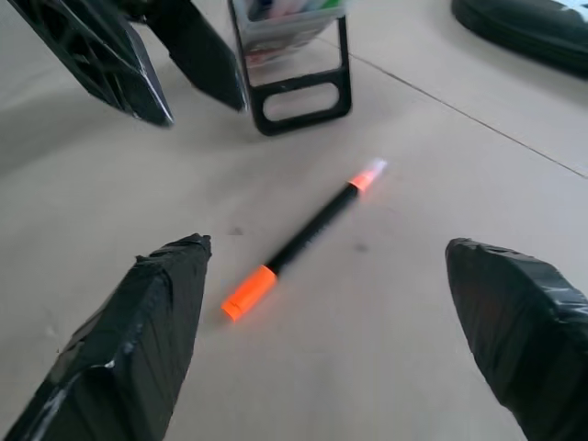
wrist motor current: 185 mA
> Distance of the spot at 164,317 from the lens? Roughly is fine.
7 centimetres.
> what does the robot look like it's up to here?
it seems to be getting ready to pick up a marker, maybe to put it in the container nearby.
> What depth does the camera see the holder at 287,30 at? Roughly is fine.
24 centimetres.
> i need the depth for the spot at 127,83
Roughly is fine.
12 centimetres.
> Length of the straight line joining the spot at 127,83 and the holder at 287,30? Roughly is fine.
15 centimetres.
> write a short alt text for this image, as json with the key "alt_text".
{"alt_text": "a black marker with orange ends lying on a pale surface between dark gripper fingers"}
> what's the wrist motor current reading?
185 mA
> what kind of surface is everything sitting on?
it's a plain, light greyish tabletop with a thin seam running across it.
